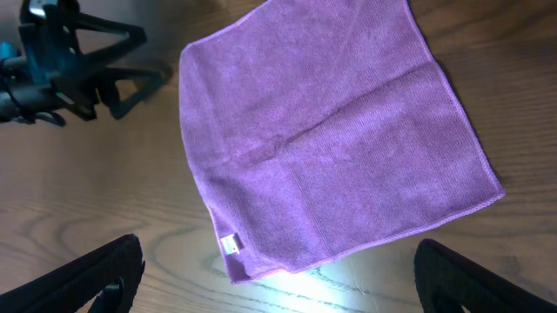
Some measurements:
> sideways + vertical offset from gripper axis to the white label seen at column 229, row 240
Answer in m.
Move 0.06 m to the left and 0.16 m down.
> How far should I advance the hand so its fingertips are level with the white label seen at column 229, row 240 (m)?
Around 0.19 m to go.
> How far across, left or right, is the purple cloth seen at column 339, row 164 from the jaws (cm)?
My estimate is 6 cm to the right.
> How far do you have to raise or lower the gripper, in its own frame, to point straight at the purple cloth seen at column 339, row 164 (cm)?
It's 6 cm down.
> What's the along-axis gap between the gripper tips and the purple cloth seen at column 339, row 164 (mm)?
The purple cloth seen at column 339, row 164 is 187 mm ahead.
